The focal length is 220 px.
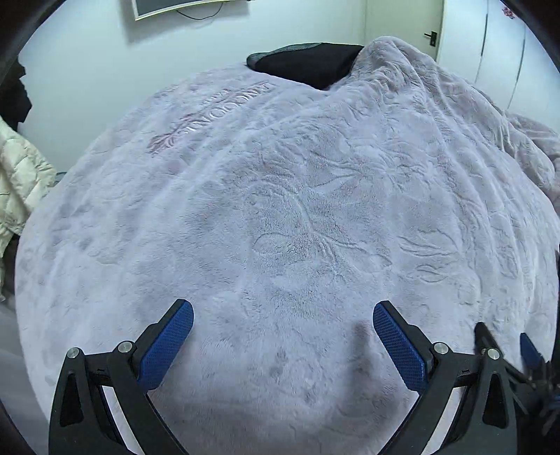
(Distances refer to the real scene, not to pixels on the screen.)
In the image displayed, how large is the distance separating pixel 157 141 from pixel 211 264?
0.675ft

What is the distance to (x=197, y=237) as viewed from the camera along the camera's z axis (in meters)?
0.142

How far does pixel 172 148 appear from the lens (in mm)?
218

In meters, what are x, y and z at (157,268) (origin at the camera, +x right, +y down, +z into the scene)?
(-0.088, 0.025, 0.135)

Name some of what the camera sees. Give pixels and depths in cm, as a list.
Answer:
- black pillow (305, 65): 32.0 cm
- lilac plush blanket (298, 210): 15.4 cm

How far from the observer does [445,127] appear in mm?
235

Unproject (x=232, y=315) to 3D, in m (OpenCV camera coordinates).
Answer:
(-0.030, 0.051, 0.126)

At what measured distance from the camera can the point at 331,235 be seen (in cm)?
14.3

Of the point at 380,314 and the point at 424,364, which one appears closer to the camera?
the point at 424,364

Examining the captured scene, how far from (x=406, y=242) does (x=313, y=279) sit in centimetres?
7.3

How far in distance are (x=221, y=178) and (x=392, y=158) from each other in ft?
0.514

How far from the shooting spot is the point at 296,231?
14.7 centimetres

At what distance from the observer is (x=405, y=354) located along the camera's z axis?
6.6 centimetres

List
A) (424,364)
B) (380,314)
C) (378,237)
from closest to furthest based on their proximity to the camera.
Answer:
(424,364), (380,314), (378,237)

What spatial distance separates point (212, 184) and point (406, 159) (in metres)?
0.180

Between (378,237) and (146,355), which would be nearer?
(146,355)

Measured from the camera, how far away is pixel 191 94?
1.009 feet

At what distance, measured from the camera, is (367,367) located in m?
0.105
